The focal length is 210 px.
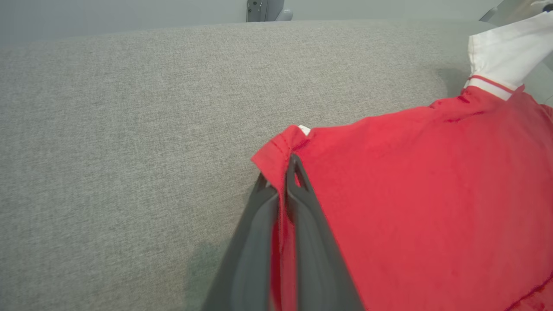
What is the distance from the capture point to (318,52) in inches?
9.49

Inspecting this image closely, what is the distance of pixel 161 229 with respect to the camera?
0.439 ft

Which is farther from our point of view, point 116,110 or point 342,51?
point 342,51

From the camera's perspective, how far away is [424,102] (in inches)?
9.12

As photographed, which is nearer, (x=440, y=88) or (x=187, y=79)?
(x=187, y=79)

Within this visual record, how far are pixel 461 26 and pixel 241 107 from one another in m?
0.458

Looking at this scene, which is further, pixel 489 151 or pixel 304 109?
pixel 489 151

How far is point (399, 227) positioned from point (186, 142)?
0.183 meters

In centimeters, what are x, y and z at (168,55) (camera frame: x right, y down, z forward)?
(-10.3, -9.0, 20.0)

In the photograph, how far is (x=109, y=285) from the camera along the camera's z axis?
11.7 centimetres

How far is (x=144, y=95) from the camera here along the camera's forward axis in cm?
17.3

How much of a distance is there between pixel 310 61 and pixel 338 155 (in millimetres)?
116

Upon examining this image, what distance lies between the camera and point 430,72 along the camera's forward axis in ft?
0.860

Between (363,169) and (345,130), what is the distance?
0.037m

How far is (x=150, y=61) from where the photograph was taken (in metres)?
0.193

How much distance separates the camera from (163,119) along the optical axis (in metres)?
0.166

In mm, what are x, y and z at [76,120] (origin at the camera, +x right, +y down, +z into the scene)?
(-150, -22, 153)

